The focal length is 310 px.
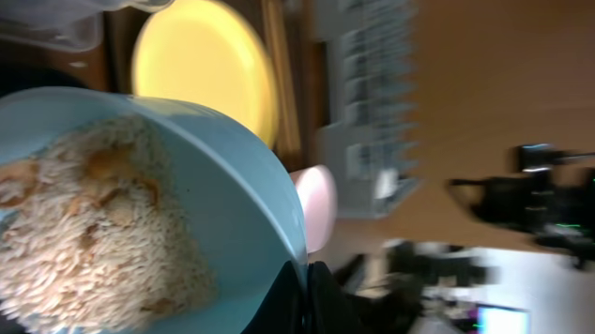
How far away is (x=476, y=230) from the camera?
3.012ft

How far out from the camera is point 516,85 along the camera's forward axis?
82.1 cm

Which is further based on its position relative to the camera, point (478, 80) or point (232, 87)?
point (478, 80)

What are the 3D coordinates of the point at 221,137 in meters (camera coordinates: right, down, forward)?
(-0.021, -0.008, 0.085)

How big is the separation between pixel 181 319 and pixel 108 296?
3.2cm

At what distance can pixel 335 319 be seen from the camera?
0.199 ft

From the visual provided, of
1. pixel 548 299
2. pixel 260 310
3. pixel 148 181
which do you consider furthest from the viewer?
pixel 548 299

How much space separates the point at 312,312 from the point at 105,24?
26.1cm

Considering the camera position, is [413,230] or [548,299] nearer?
[413,230]

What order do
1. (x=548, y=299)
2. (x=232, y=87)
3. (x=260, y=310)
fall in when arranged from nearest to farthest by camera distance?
(x=260, y=310)
(x=232, y=87)
(x=548, y=299)

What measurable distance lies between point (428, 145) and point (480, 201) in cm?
52.5

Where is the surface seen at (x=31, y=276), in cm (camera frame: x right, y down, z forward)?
(-9.9, 4.1, 11.3)

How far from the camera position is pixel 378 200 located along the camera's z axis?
54.1 cm

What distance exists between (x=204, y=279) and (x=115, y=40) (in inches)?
8.01

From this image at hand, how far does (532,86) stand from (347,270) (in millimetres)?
697

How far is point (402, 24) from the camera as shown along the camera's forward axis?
0.834 meters

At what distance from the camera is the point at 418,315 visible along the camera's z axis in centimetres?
48.3

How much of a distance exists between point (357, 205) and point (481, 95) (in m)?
0.605

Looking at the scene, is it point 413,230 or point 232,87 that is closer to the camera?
point 232,87

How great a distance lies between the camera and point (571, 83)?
2.506 feet

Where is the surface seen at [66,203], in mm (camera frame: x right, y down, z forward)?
(-89, 14, 118)

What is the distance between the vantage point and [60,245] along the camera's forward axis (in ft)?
0.387

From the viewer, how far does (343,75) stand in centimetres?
51.8
